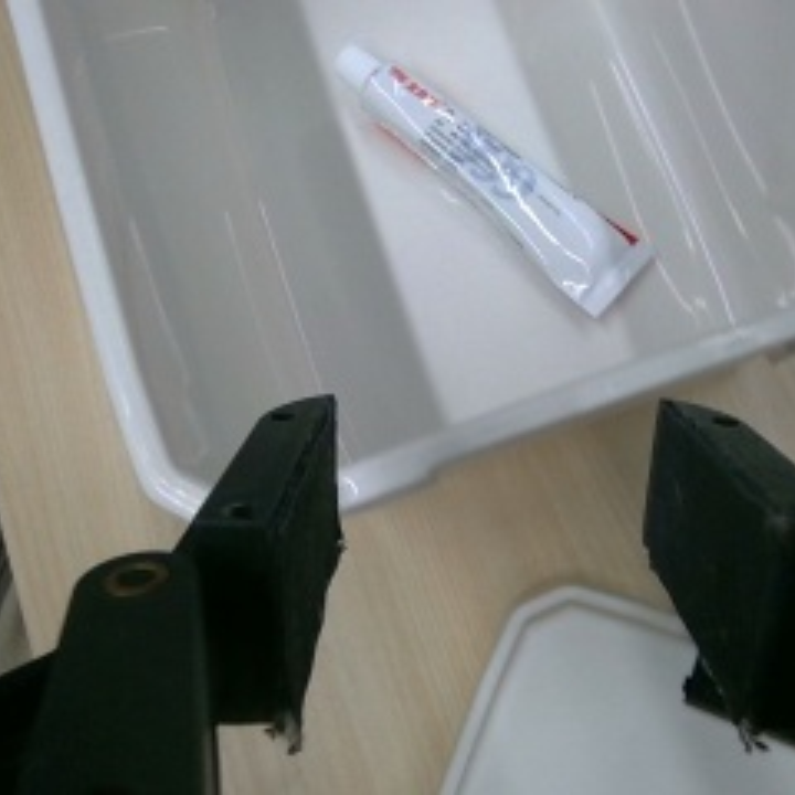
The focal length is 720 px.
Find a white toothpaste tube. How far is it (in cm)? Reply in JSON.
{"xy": [587, 253], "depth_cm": 26.0}
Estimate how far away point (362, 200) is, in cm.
27.8
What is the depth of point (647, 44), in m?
0.275
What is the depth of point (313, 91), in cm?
28.8
